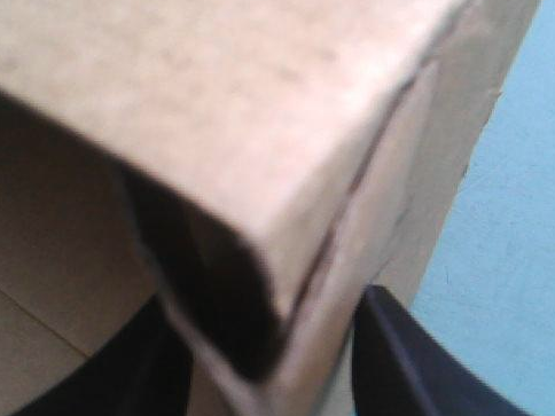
If you stretched a string from the spot at (545, 26) straight to the spot at (522, 75), how long would it be? [millimeters] Roughly is fine. Tell me briefly.
About 43mm, straight-line.
how far past the spot at (64, 213) is the spot at (526, 88), depth-wise
[millimeters] Roughly is fine. Tell me briefly.
Roughly 40mm.
450mm: is the spot at (31, 212) farther than that from the camera?
no
Which is nearer to us in this shot, the spot at (71, 277) or the spot at (522, 75)? Tell me briefly.
the spot at (71, 277)
Checking: how far is the spot at (545, 26) from my camera right now? [millimeters] Roughly is fine. Tell me briefly.
328mm from the camera.
Depth to the spot at (21, 305), please. [millimeters] Roughly is fine. Tell me briefly.
I'd say 242mm.
Straight-line distance, the spot at (71, 277) to the spot at (526, 88)? [millimeters] Roughly is fine. Tell me briefly.
~249mm
